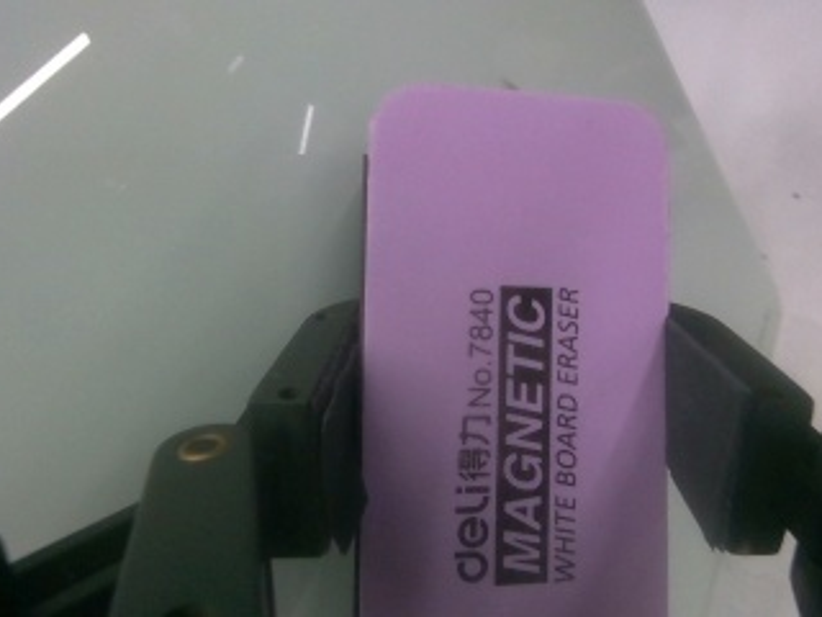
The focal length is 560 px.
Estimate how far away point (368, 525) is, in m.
0.075
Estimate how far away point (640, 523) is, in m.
0.080
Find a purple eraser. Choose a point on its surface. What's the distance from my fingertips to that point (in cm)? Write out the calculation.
Where the fingertips would meet: at (499, 345), depth ≈ 11.4 cm
Purple eraser: at (515, 525), depth ≈ 7.6 cm
Ahead = object depth - fingertip depth = 7.6 - 11.4 = -3.8 cm
Right of the fingertips ≈ -0.1 cm
Down from the fingertips ≈ 2.2 cm
Straight-line distance = √(ahead² + right² + down²) = √((-3.8)² + (-0.1)² + 2.2²) = 4.4 cm
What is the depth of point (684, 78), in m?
0.389
